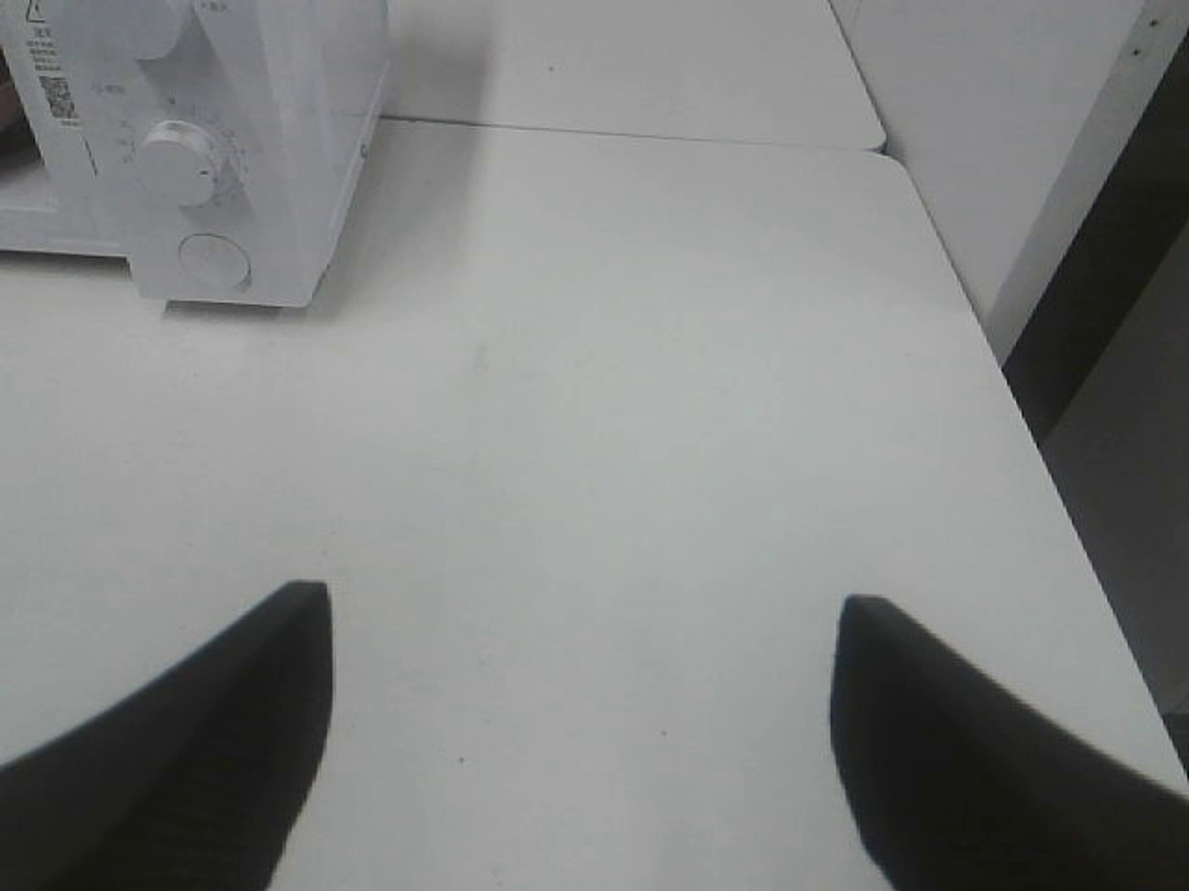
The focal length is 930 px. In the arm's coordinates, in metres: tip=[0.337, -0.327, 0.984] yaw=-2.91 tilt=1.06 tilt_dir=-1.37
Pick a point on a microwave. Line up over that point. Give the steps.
Microwave: at (182, 138)
Where the gripper would land: below the image
Gap right in the image ≈ -0.176 m
Gap up in the image ≈ 0.323 m
Image right, in the arm's axes = (cos(yaw), sin(yaw)) = (cos(-2.91), sin(-2.91)) = (-0.973, -0.230)
Image up, in the arm's axes = (-sin(yaw), cos(yaw)) = (0.230, -0.973)
Move = gap right * image right + gap up * image up = -0.176 * (-0.973, -0.230) + 0.323 * (0.230, -0.973) = (0.246, -0.274) m
New position = tip + move = (0.337, -0.327) + (0.246, -0.274) = (0.583, -0.601) m
Distance to move = sqrt(0.246^2 + (-0.274)^2) = 0.368 m
Already lined up (within 0.02 m)? 0.368 >= 0.02, so no
